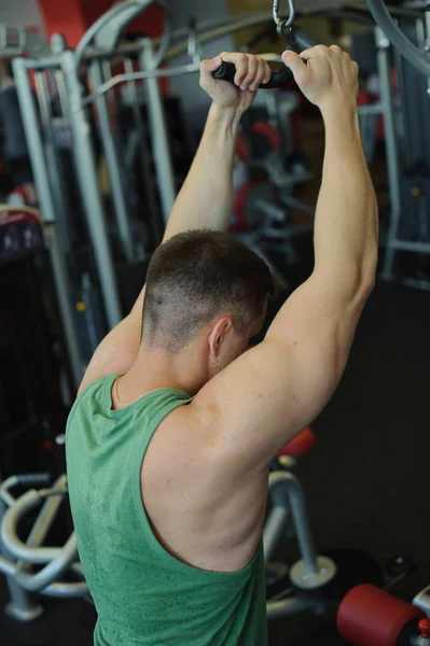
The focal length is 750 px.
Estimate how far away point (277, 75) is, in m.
1.208
